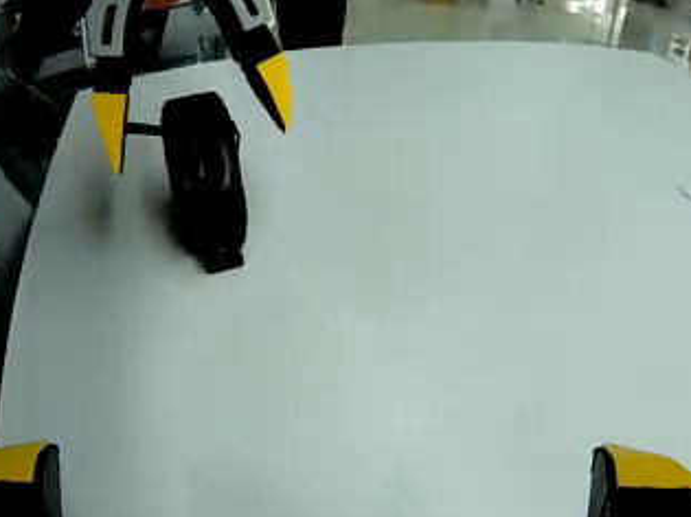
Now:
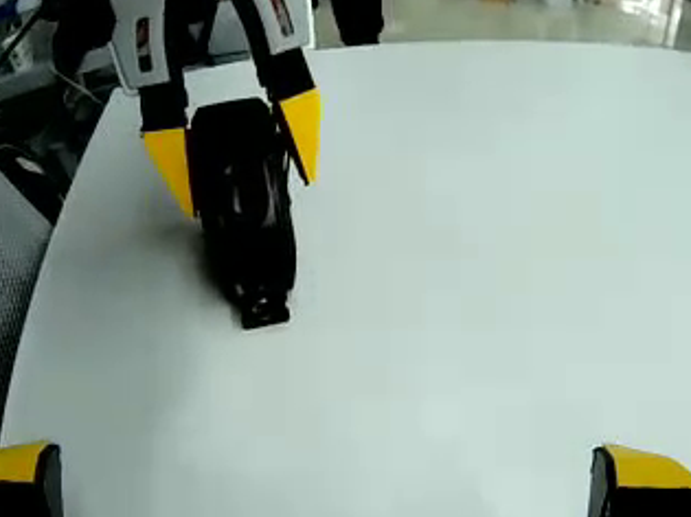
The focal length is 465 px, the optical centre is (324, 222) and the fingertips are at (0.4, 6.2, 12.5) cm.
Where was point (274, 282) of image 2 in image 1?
[231, 241]
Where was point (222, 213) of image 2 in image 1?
[188, 178]
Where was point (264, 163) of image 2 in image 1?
[221, 142]
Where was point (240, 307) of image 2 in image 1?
[203, 257]
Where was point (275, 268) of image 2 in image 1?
[231, 225]
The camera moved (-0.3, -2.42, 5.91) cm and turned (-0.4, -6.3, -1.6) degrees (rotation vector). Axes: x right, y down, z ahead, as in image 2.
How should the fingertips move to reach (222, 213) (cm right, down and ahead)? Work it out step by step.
Match in image 1: (188, 178)
Lens distortion: too large to triangulate
Depth ≈ 21.4 cm
Right of the camera = (x - centre x) · depth / focal length = (222 - 324) · 21.4 / 465 = -4.7 cm
Down from the camera = (y - centre y) · depth / focal length = (213 - 222) · 21.4 / 465 = -0.4 cm
From the fingertips = (right, down, depth) - fingertips = (-4.7, -0.4, 21.4) - (0.4, 6.2, 12.5) = (-5.1, -6.6, 8.9) cm
Between the fingers? no
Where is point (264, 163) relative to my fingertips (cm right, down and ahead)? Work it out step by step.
Match in image 1: (221, 142)
Lens distortion: too large to triangulate
Depth ≈ 20.9 cm
Right of the camera = (x - centre x) · depth / focal length = (264 - 324) · 20.9 / 465 = -2.7 cm
Down from the camera = (y - centre y) · depth / focal length = (163 - 222) · 20.9 / 465 = -2.7 cm
From the fingertips = (right, down, depth) - fingertips = (-2.7, -2.7, 20.9) - (0.4, 6.2, 12.5) = (-3.1, -8.9, 8.4) cm
Between the fingers? no
